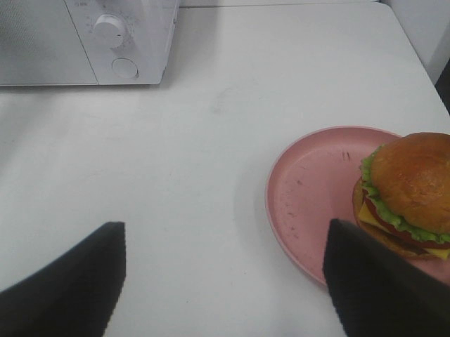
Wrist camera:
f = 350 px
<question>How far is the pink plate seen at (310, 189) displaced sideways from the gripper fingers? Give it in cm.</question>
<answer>That's 10.3 centimetres right.</answer>
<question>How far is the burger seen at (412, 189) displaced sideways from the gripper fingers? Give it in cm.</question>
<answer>That's 15.9 centimetres right.</answer>
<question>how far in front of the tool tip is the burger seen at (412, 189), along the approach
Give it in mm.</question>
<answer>Around 161 millimetres to go.</answer>
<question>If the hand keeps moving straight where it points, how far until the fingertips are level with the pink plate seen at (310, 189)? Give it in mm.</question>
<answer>Approximately 258 millimetres.</answer>
